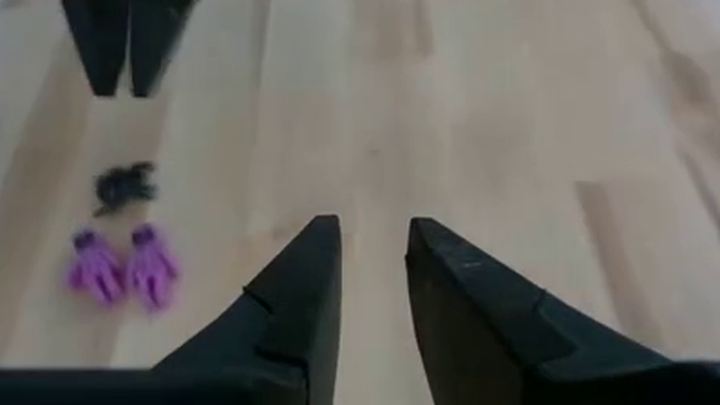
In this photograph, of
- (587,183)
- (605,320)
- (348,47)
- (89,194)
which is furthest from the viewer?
(348,47)

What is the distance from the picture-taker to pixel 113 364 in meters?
0.214

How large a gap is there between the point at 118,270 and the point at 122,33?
0.308 ft

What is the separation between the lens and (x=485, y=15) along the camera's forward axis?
293 mm

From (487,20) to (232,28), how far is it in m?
0.134

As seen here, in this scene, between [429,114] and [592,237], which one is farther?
[429,114]

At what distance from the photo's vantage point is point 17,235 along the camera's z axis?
0.250 meters

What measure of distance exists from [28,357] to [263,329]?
0.196 meters

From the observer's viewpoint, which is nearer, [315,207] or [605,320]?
[605,320]

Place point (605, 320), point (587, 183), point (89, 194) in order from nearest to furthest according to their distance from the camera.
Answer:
point (605, 320), point (587, 183), point (89, 194)

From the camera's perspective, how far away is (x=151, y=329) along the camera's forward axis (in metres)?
0.220

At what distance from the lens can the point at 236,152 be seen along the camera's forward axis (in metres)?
0.262

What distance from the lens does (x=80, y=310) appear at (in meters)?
0.228

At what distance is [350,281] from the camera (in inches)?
8.75

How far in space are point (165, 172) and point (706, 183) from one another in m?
0.220

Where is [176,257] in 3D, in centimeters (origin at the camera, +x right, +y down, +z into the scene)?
(-7.4, 2.2, 23.6)

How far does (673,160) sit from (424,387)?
0.434ft

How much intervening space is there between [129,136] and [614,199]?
0.214 metres

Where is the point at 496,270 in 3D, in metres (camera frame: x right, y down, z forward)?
(0.019, 0.009, 0.086)

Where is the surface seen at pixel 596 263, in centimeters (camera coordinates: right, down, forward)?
(8.3, 2.1, 21.6)

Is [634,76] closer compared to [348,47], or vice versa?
[634,76]

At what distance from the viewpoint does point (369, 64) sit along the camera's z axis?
284 mm

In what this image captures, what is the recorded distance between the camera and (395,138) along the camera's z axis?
0.257 meters
